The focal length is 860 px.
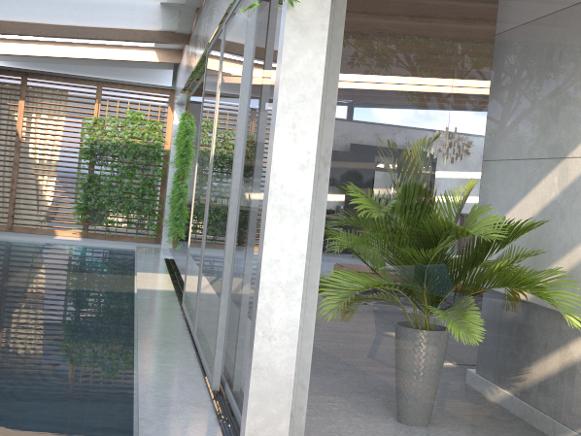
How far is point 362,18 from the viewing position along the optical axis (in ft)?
13.5

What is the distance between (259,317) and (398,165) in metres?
0.99

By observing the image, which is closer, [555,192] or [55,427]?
[555,192]

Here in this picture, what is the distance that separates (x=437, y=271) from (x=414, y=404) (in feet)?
2.18

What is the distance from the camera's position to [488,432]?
432cm

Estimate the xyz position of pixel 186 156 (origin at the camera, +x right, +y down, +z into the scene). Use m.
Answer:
(-1.80, -1.06, 14.98)

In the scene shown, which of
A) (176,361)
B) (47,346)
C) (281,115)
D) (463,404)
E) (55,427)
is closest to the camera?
(281,115)

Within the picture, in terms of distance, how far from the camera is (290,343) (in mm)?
4063

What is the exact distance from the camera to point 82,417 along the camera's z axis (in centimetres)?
503

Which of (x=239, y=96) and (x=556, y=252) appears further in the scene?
(x=239, y=96)

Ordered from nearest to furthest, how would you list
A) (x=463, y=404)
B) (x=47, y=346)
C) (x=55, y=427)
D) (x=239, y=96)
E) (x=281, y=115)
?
(x=281, y=115)
(x=463, y=404)
(x=55, y=427)
(x=239, y=96)
(x=47, y=346)

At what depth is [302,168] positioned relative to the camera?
159 inches

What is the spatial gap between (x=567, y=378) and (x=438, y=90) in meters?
1.62

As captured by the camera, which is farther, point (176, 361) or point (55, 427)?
point (176, 361)

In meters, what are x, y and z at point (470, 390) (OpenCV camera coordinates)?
(0.90, 0.87, 4.30)

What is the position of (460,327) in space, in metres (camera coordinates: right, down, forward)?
(0.84, 0.55, 4.27)

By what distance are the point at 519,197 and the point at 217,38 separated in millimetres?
4426

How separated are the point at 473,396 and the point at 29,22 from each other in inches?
422

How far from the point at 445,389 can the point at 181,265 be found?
9503 mm

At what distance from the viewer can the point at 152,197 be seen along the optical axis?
56.0 ft

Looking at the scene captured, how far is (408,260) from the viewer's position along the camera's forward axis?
421 centimetres

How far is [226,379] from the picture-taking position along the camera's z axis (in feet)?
18.6

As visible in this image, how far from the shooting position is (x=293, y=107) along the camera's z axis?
4010mm
